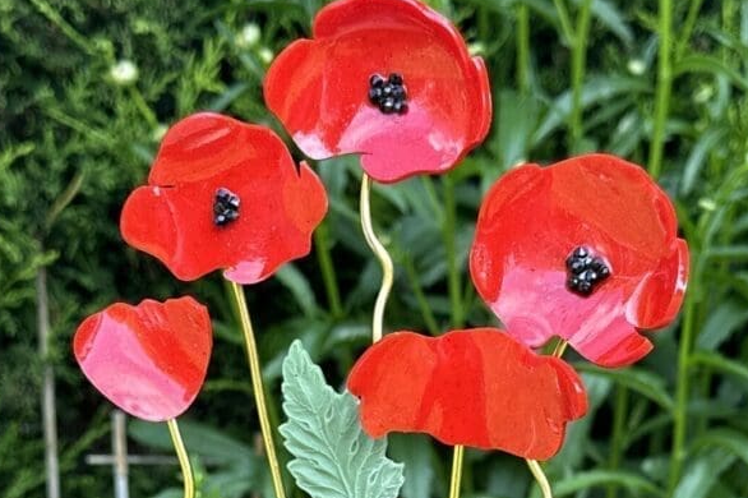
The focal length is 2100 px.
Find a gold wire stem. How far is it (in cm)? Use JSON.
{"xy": [374, 336], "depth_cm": 67.9}
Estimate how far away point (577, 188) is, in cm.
62.9
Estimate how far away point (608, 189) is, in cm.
62.6
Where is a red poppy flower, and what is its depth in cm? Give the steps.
Location: (469, 392)
Opposite edges: (347, 378), (585, 405)
Apparent size = √((585 - 347)² + (405 - 378)²) = 240 px
Real size ≈ 7.2 cm
Distance = focal length × real size / apparent size = 2100 × 7.2 / 240 = 63.0 cm
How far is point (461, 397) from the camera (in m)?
0.634
